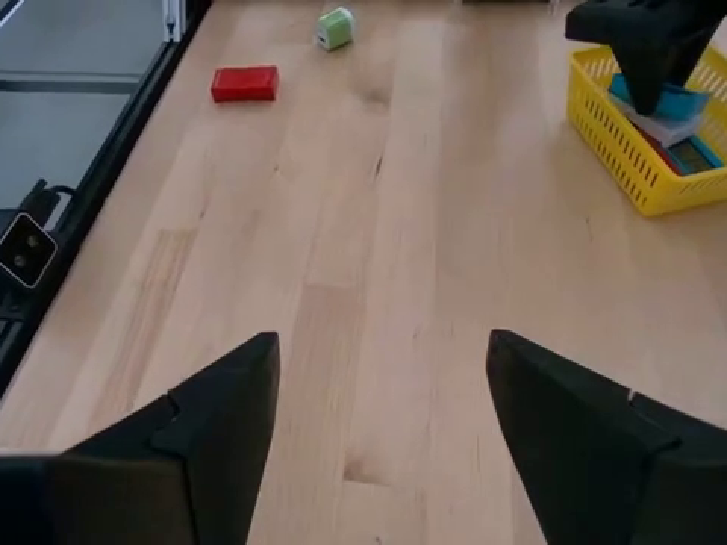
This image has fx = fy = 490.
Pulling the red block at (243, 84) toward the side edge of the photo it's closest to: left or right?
Left

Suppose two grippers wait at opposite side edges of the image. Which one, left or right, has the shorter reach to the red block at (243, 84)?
Left

